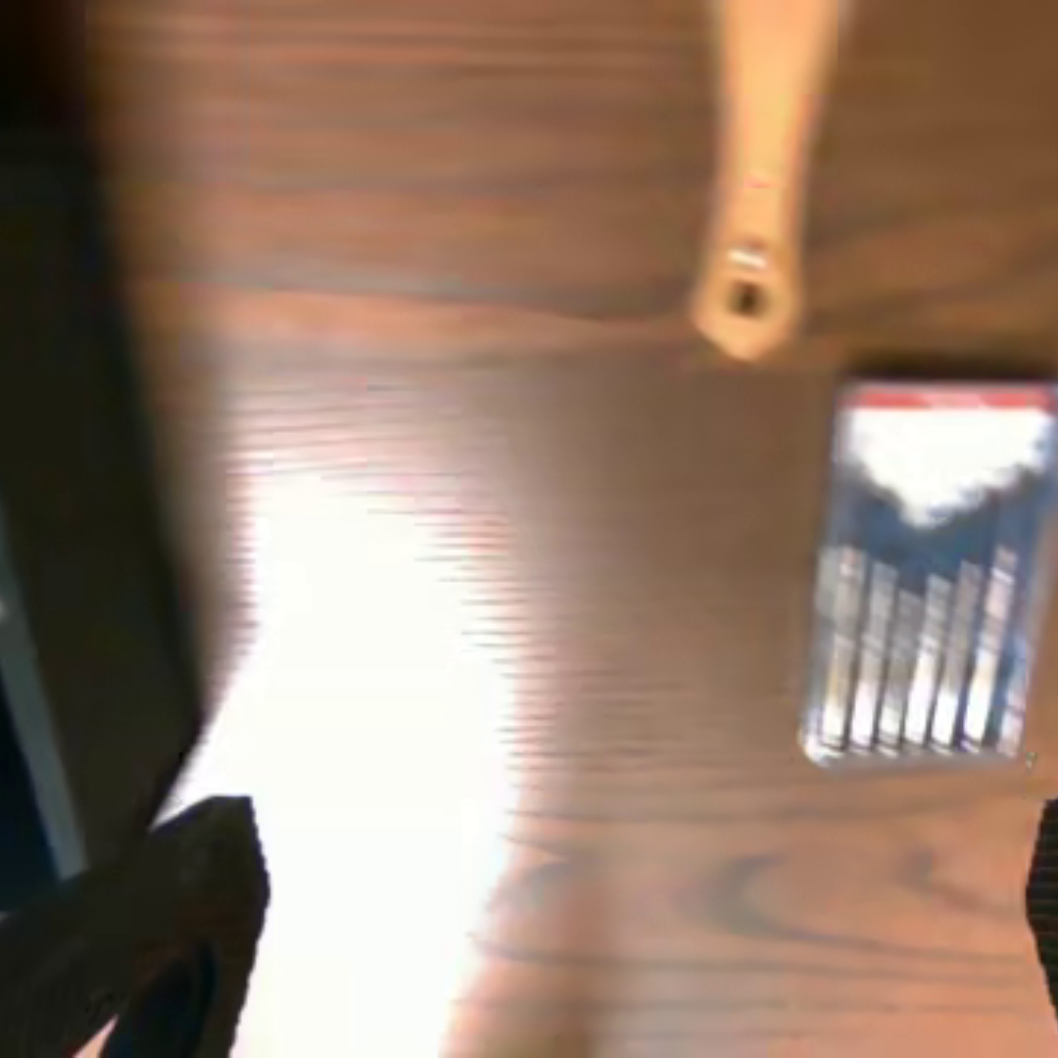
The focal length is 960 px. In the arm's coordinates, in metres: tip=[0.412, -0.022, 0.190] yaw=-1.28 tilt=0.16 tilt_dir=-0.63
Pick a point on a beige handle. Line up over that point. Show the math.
Beige handle: pixel (777, 127)
Spot straight below the gripper: (558, 423)
Offset right in the picture ~ 0.057 m
Offset up in the picture ~ 0.081 m
Picture right, in the arm's axes = (cos(yaw), sin(yaw)) = (cos(-1.28), sin(-1.28)) = (0.287, -0.958)
Picture up, in the arm's axes = (-sin(yaw), cos(yaw)) = (0.958, 0.287)
Move = offset right * picture right + offset up * picture up = 0.057 * (0.287, -0.958) + 0.081 * (0.958, 0.287) = (0.094, -0.031) m
New position = tip + move = (0.412, -0.022) + (0.094, -0.031) = (0.506, -0.053) m
Distance to move = sqrt(0.094**2 + (-0.031)**2) = 0.099 m
Lined up before moving (within 0.02 m)? 0.099 >= 0.02, so no
